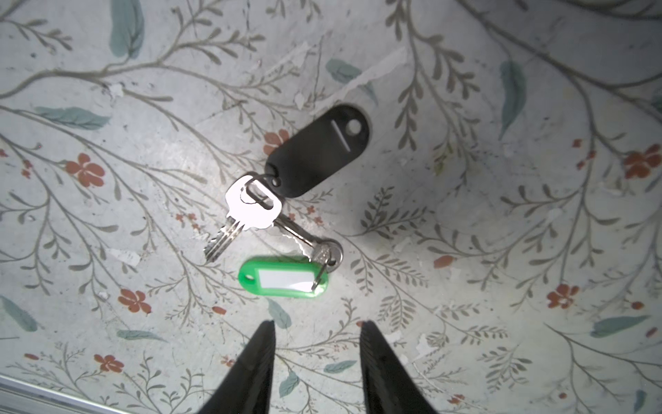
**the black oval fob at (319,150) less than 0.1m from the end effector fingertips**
yep

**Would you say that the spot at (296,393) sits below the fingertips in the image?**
yep

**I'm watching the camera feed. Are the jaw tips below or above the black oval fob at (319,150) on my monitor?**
below

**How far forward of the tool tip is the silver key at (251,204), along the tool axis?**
35mm

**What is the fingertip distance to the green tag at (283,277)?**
36mm

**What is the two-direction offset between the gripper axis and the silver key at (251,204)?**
left: 30mm / up: 37mm

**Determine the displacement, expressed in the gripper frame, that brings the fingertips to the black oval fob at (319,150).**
right: 1mm / up: 61mm / forward: 35mm

